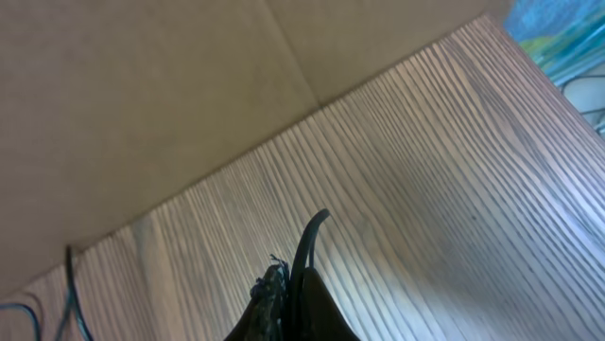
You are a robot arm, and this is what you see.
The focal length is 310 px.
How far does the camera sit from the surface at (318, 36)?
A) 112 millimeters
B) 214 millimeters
B) 214 millimeters
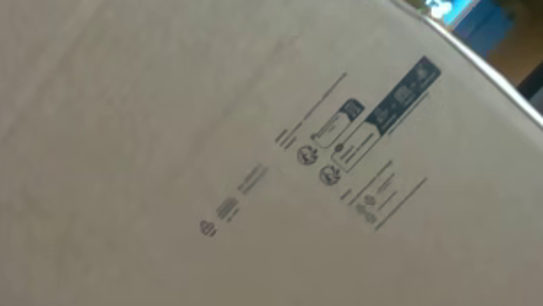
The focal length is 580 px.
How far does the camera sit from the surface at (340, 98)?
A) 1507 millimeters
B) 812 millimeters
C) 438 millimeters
C) 438 millimeters
